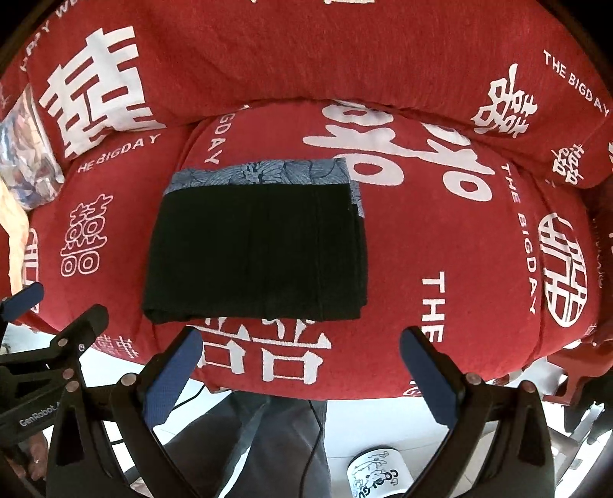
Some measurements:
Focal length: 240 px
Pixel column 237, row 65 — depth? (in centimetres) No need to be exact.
Looks like 28 centimeters.
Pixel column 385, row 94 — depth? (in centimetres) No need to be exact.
Looks like 32 centimeters.
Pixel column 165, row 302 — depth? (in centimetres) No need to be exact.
Looks like 25 centimeters.
